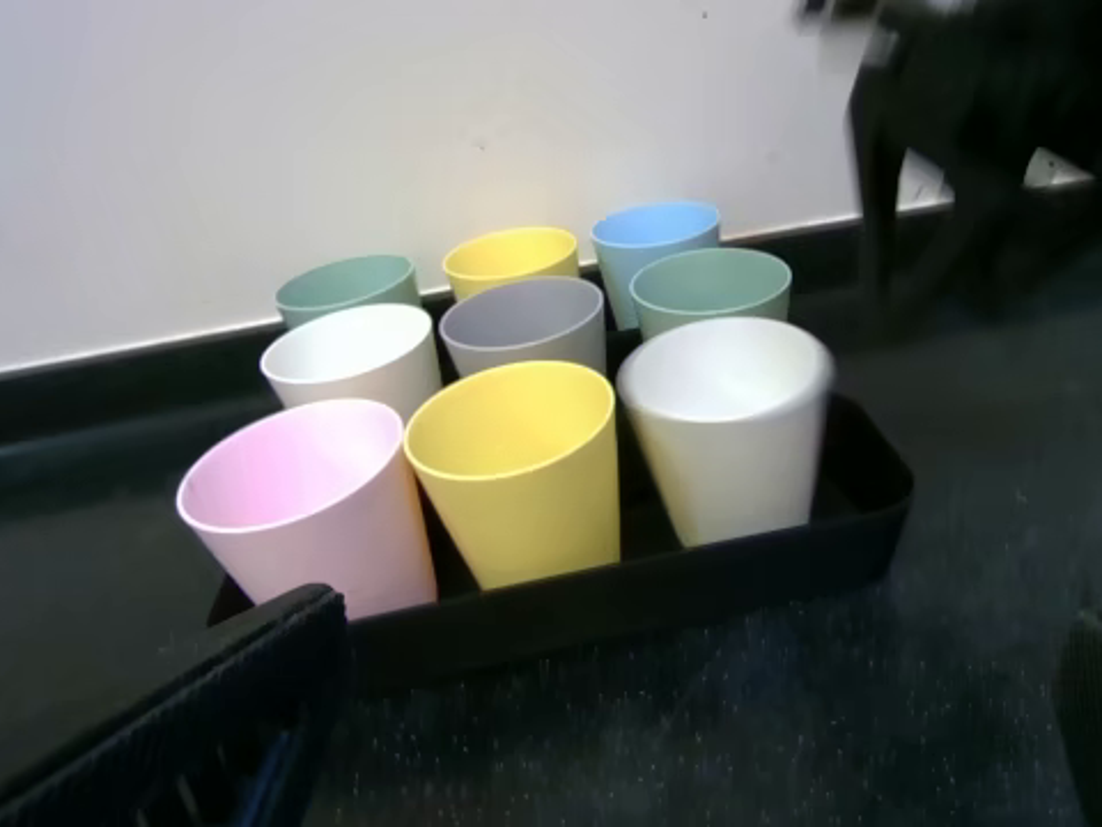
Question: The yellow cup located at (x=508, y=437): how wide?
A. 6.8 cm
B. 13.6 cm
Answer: A. 6.8 cm

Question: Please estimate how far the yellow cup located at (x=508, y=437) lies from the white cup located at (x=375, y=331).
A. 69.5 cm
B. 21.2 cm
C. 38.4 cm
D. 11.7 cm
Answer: D. 11.7 cm

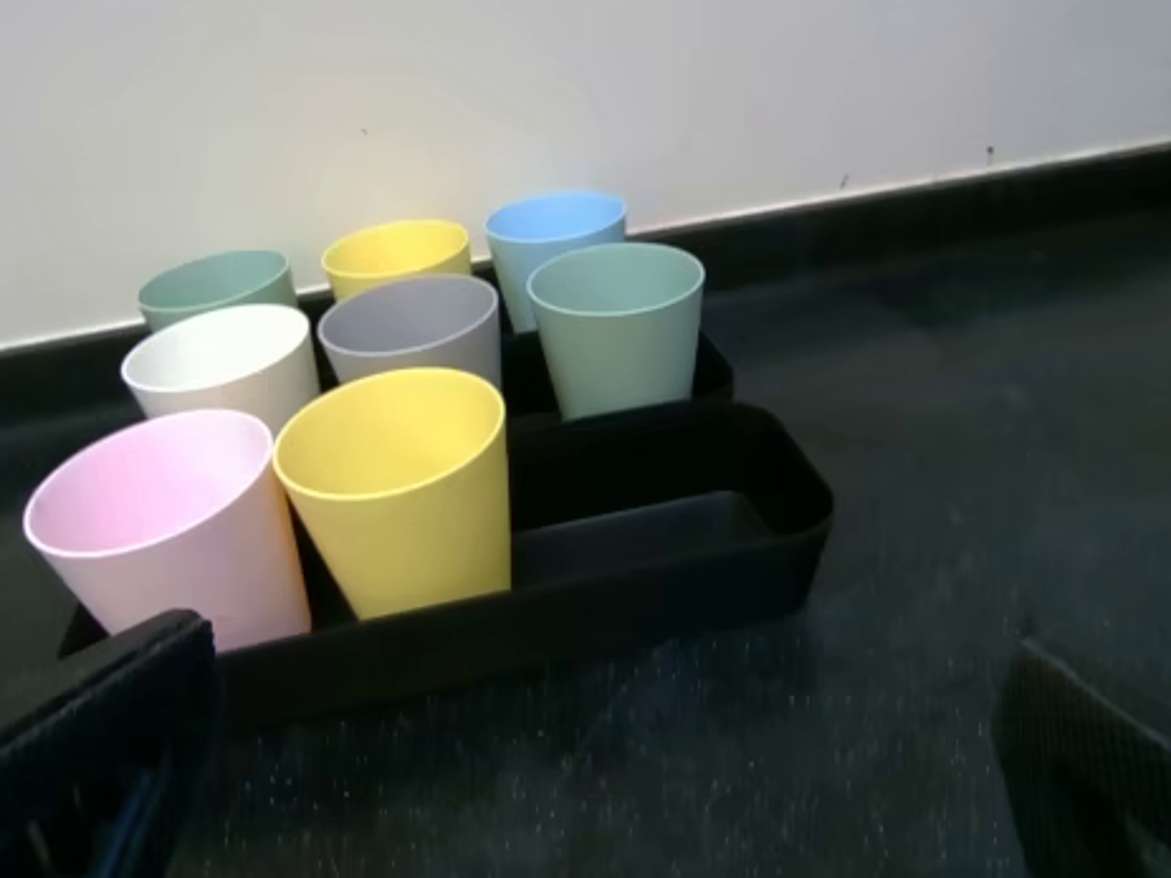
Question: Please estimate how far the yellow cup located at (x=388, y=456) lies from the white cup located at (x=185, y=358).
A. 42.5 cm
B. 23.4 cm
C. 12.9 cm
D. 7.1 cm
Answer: C. 12.9 cm

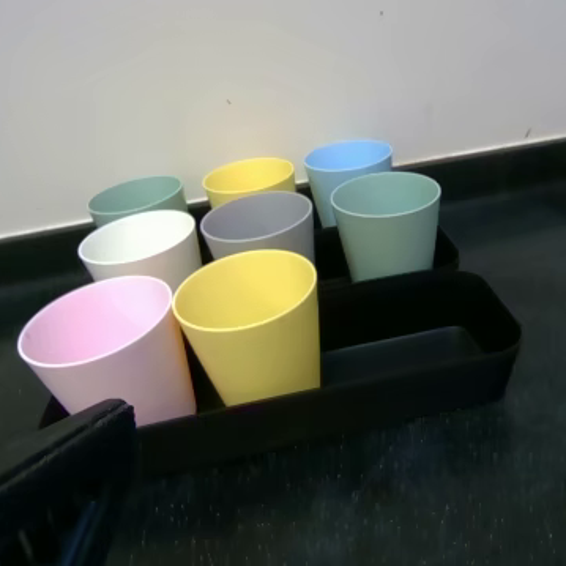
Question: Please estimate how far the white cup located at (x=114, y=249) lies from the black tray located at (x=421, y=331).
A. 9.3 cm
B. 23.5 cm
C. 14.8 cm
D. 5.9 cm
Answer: B. 23.5 cm

